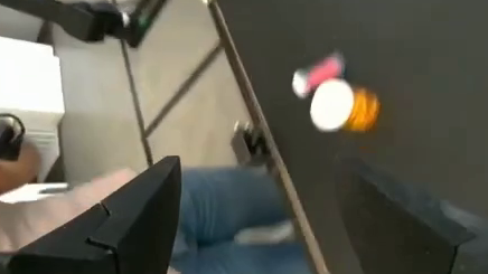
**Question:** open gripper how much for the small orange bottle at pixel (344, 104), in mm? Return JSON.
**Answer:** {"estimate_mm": 49}

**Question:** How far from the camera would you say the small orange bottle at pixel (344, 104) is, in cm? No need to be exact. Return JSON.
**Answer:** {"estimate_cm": 36}

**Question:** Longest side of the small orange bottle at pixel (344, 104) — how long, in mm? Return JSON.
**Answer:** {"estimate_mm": 75}

